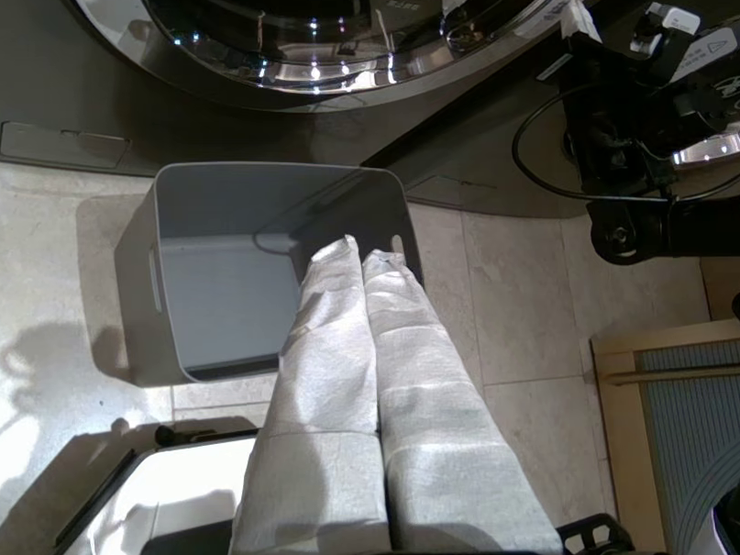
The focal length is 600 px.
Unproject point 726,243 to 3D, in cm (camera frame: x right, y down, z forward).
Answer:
(29.3, -2.8, 52.5)

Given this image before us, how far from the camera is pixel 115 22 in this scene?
554 millimetres

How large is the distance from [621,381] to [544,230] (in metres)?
0.403

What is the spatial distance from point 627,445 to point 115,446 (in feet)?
3.817

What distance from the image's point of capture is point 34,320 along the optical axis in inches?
32.57

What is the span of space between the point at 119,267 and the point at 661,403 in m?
1.198

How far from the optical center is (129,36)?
1.885ft

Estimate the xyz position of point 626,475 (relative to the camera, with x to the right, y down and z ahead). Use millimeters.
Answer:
(598, 466, 1454)

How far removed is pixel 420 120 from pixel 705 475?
987 millimetres

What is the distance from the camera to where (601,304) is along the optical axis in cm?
161.0

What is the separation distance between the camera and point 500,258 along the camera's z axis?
142.9cm

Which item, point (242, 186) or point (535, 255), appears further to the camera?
point (535, 255)

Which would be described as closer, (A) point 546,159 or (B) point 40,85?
(B) point 40,85

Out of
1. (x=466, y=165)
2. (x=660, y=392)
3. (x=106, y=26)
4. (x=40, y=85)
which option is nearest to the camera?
(x=106, y=26)

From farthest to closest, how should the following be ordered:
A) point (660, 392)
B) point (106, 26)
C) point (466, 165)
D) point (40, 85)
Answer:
point (660, 392)
point (466, 165)
point (40, 85)
point (106, 26)

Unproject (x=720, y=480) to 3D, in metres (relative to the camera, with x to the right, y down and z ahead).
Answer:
(0.726, 0.425, 1.310)

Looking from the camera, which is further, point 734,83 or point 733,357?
point 733,357

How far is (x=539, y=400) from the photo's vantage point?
139.7cm

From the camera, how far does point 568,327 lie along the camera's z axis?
4.946 feet

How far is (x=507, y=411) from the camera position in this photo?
1335mm

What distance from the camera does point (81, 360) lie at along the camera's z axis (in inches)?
33.50

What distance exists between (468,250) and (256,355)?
22.91 inches

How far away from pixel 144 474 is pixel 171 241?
1.417ft
